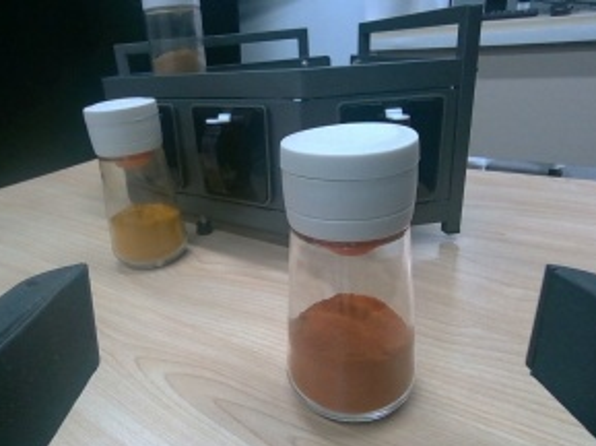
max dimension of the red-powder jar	15.2 centimeters
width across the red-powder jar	5.9 centimeters
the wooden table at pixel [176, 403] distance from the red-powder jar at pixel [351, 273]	13.9 centimeters
